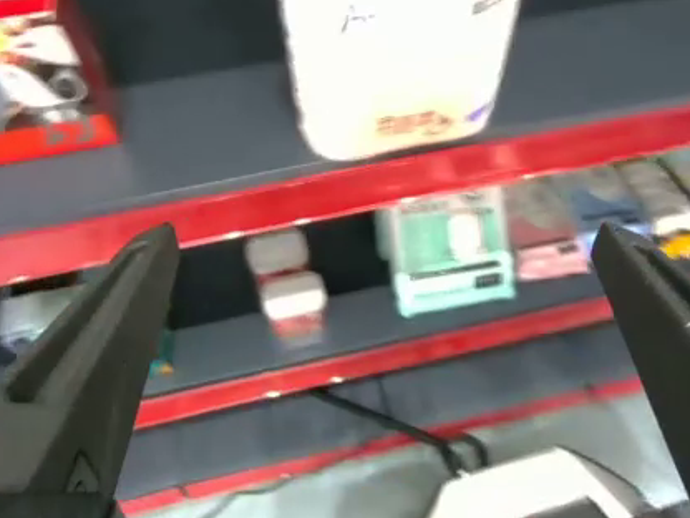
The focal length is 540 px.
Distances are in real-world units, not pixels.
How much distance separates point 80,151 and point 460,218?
495mm

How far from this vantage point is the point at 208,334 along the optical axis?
2.529 ft

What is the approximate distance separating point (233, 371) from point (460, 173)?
44.2cm

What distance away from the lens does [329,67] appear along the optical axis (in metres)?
0.36

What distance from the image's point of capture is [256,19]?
20.72 inches

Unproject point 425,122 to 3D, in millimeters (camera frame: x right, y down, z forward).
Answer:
(61, -104, 415)

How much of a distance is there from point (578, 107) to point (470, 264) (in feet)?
1.16

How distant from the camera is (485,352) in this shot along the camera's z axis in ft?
3.71

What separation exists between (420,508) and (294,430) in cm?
29.0

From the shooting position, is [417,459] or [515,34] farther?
[417,459]

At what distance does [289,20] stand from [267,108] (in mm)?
124

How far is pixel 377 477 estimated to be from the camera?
107.4 cm

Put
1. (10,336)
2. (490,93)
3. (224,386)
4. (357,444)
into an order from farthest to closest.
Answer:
(357,444) > (224,386) > (10,336) > (490,93)

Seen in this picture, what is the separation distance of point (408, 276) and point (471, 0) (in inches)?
18.20

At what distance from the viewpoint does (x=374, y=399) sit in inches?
42.37

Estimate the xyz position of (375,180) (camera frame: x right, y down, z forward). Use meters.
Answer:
(0.025, -0.063, 0.440)

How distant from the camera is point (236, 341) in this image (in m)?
0.77

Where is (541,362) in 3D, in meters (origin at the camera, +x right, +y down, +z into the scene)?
(0.404, 0.213, 1.120)

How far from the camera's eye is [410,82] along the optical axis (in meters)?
0.38

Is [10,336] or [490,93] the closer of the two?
[490,93]

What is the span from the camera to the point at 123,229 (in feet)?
1.38

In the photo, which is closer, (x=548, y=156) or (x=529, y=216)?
(x=548, y=156)

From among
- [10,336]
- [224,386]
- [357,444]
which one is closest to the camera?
[10,336]
